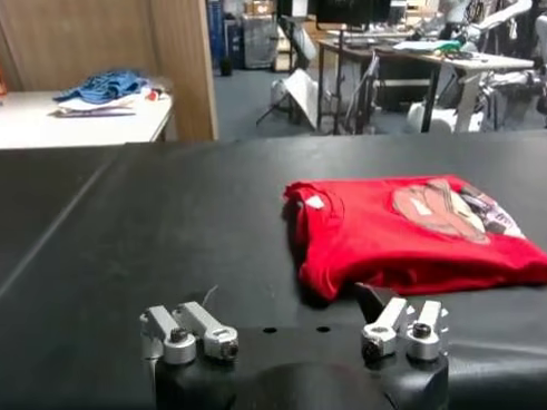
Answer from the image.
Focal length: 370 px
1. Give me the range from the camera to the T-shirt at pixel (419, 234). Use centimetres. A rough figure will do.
39 centimetres.
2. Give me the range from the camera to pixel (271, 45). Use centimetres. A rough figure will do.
576 centimetres.
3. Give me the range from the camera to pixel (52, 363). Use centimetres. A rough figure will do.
29 centimetres.
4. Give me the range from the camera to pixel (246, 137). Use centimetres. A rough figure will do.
318 centimetres.
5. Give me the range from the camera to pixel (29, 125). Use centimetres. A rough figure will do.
89 centimetres.
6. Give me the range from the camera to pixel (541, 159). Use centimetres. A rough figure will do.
66 centimetres.
